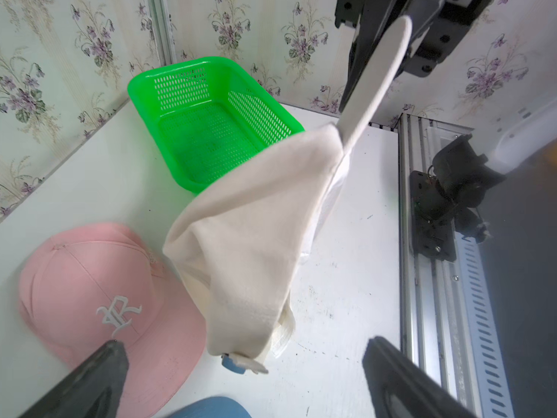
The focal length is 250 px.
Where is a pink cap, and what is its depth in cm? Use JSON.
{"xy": [99, 292], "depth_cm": 29.8}
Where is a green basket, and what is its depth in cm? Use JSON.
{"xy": [212, 119], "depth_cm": 64.4}
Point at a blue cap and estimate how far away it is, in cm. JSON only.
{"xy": [212, 416], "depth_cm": 30.0}
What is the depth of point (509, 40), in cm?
53.4
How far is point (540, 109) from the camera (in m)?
0.330
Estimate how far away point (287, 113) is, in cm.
51.7
